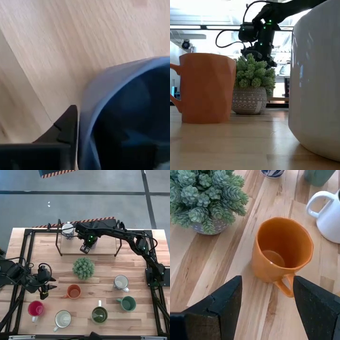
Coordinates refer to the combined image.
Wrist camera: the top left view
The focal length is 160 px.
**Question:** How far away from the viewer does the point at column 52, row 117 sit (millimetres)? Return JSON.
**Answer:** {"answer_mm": 160}

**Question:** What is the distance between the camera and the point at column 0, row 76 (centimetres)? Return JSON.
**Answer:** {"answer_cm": 18.9}

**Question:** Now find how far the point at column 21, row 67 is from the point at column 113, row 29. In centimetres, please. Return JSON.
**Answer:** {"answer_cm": 9.8}

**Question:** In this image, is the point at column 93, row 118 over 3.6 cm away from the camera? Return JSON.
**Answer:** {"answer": true}

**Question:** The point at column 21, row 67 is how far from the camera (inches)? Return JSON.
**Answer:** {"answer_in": 5.9}

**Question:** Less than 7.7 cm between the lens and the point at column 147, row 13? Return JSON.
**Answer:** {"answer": false}

